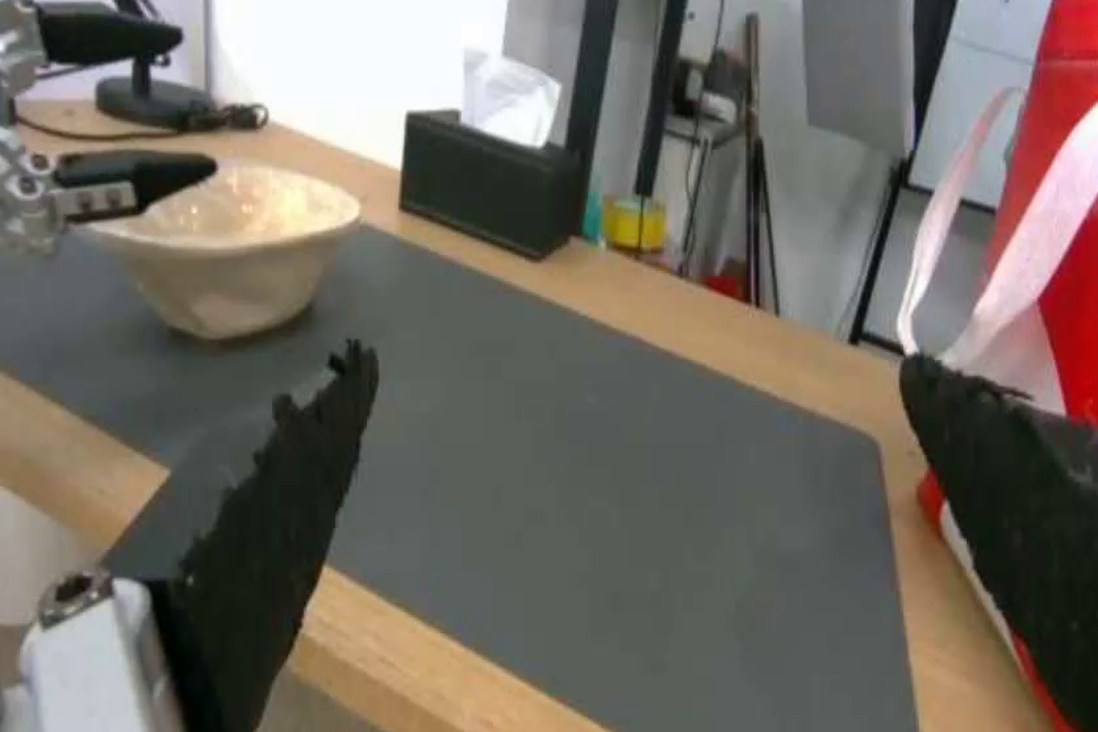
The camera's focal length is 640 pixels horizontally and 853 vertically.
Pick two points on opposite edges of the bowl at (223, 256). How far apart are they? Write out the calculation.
Physical span ~ 17.4 cm
Opposite edges: (144, 293), (353, 197)
Span in the image = sqrt((353 - 144)**2 + (293 - 197)**2) = 230 px
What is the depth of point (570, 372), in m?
0.564
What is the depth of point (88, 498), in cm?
34.0
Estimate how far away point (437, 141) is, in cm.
77.6
